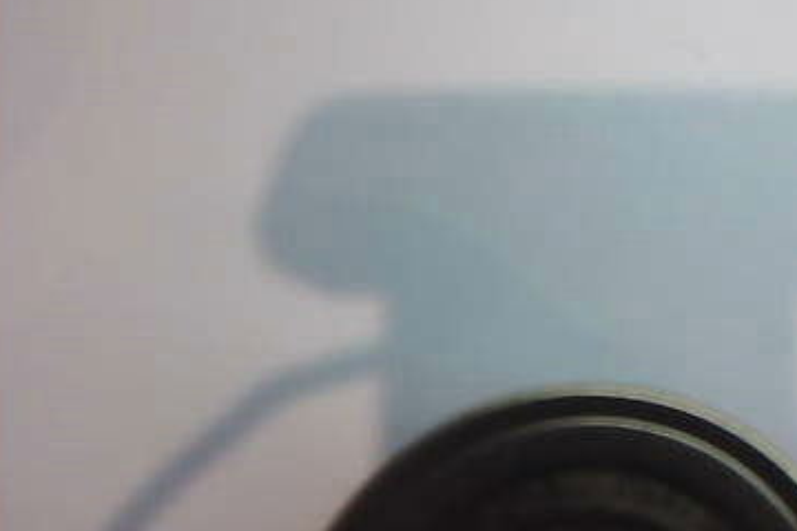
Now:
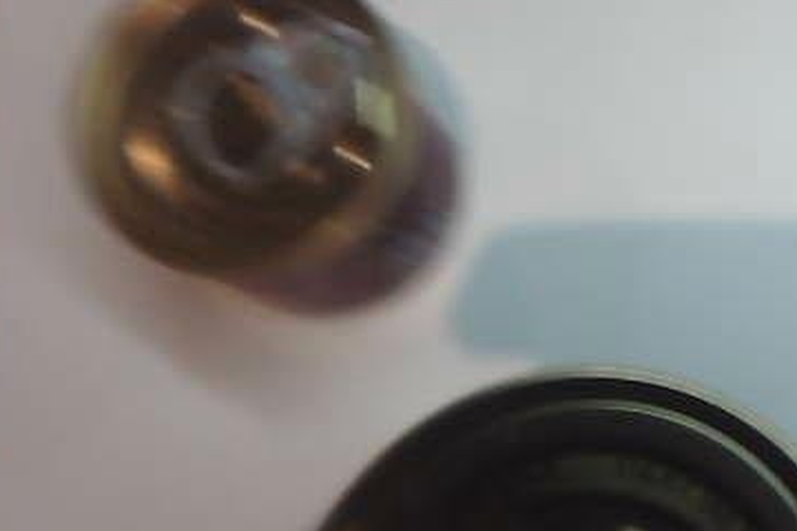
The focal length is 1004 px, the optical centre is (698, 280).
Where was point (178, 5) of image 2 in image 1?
out of view
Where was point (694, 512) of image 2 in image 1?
moved
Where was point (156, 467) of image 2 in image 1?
out of view
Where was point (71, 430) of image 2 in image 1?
out of view
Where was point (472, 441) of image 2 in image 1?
on the gripper
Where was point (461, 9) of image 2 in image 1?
out of view
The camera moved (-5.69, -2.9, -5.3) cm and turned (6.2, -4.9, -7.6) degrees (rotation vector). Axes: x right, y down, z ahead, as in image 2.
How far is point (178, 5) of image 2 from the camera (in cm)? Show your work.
In image 1: out of view, so can't triangulate
Depth by eye ≈ 16.5 cm
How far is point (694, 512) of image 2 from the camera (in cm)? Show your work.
In image 1: it moved, so can't triangulate
Depth by eye ≈ 9.0 cm
